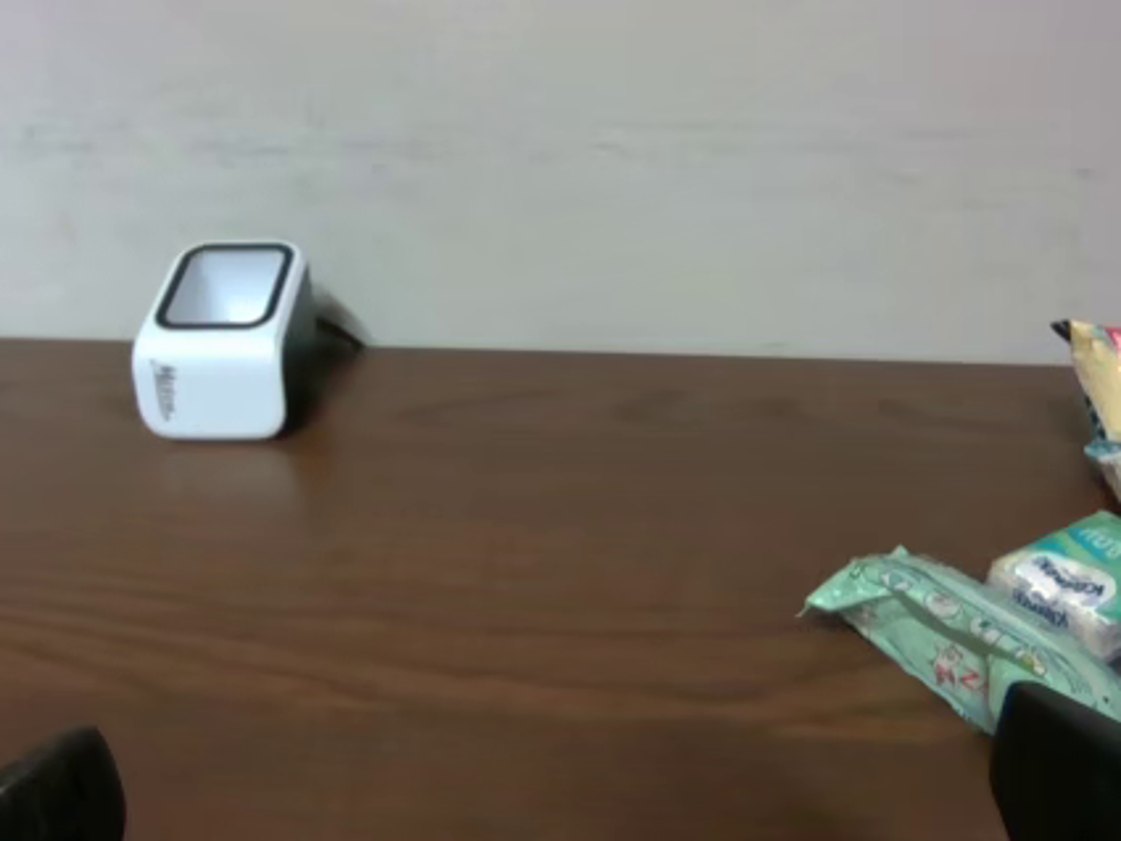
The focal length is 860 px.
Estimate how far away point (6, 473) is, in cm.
48.0
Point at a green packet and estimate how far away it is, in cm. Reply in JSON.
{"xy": [966, 641], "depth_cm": 29.9}
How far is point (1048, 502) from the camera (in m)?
0.434
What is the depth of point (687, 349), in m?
0.598
